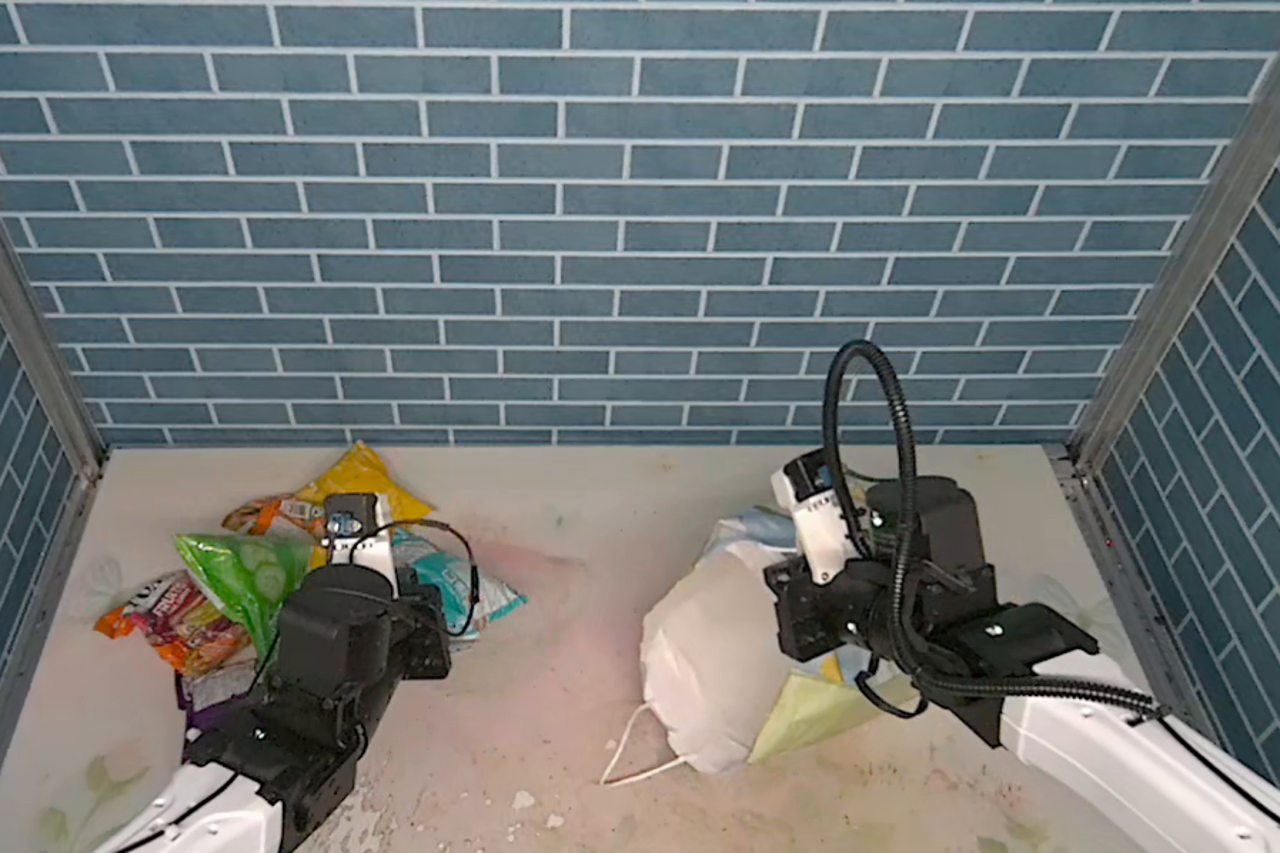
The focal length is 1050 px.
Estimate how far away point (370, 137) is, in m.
0.99
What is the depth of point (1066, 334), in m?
1.16
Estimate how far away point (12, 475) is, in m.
1.13
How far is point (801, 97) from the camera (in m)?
0.96
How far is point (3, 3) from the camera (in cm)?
89.5
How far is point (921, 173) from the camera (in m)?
1.01
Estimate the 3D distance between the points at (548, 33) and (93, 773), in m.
0.78
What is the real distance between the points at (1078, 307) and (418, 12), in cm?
74.5
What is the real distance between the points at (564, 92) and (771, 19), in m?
0.19
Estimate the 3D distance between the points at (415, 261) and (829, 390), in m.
0.55
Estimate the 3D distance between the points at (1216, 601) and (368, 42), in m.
0.97
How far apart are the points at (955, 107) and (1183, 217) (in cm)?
28.9
